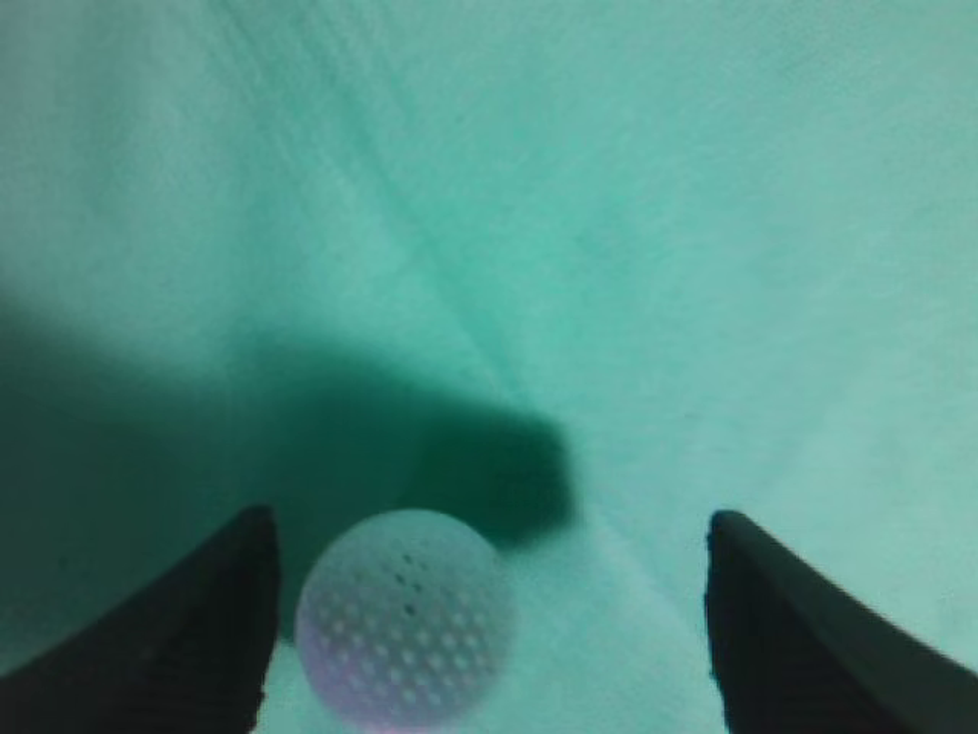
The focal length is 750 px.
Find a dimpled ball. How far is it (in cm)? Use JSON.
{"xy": [405, 603], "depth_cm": 14.0}
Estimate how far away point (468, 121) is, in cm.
17.4
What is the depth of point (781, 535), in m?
0.180
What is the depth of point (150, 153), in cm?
17.6
